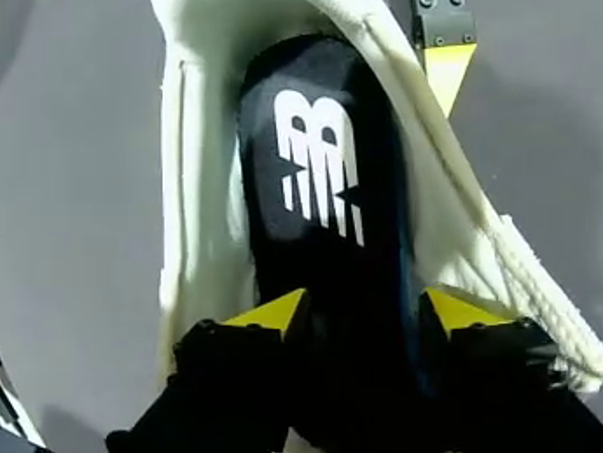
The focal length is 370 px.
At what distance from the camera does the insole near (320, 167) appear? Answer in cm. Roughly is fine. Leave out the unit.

10

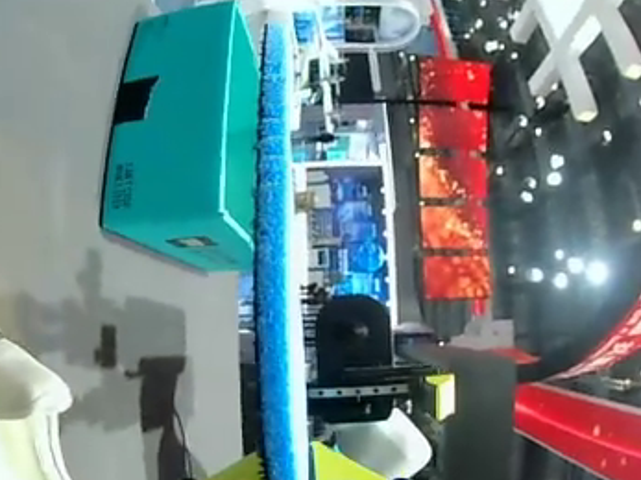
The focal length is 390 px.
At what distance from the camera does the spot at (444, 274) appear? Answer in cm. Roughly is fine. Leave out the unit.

601

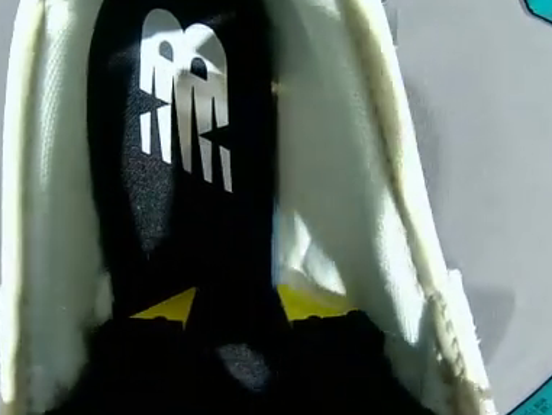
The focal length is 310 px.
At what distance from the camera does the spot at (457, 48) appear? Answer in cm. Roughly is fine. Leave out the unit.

14

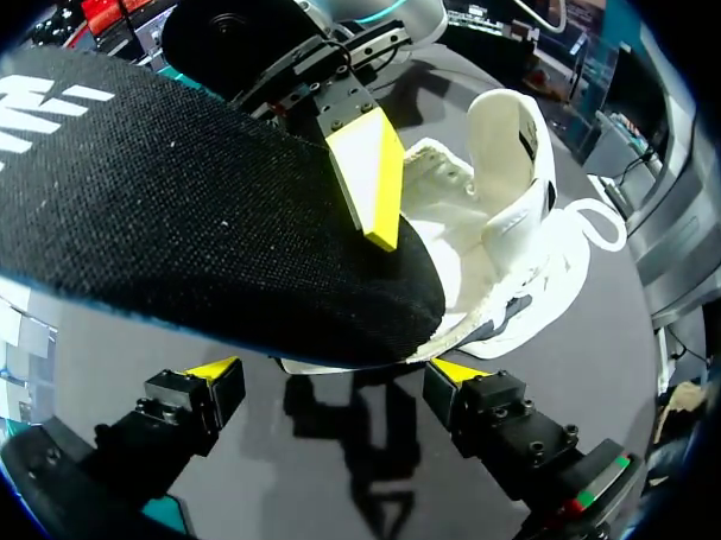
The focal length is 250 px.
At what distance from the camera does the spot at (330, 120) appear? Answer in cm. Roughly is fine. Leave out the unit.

8

